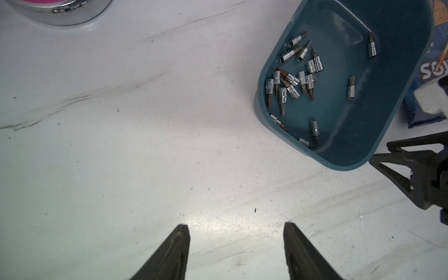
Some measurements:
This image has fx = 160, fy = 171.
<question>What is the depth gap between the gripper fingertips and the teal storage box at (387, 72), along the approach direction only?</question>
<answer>0.187 metres</answer>
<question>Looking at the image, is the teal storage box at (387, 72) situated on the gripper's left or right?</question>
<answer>Right</answer>
